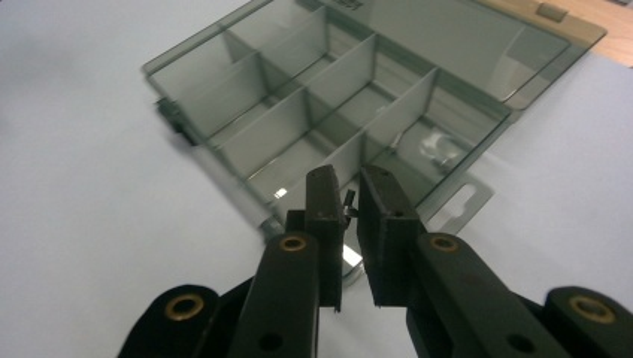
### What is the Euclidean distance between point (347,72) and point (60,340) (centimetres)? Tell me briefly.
Point (60,340) lies at a distance from point (347,72) of about 23.0 cm.

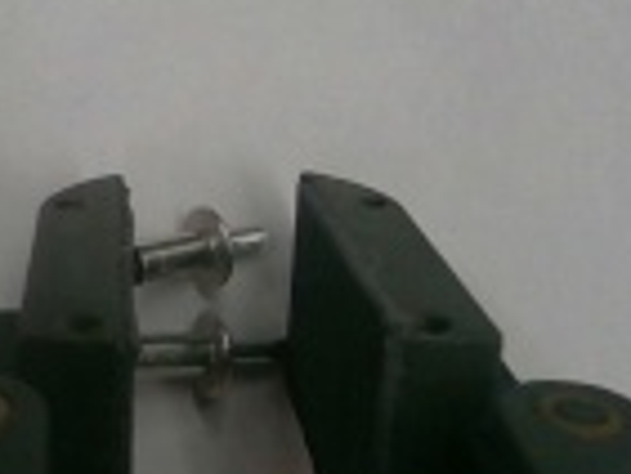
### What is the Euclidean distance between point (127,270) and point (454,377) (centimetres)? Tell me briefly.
Point (454,377) lies at a distance from point (127,270) of about 2.9 cm.

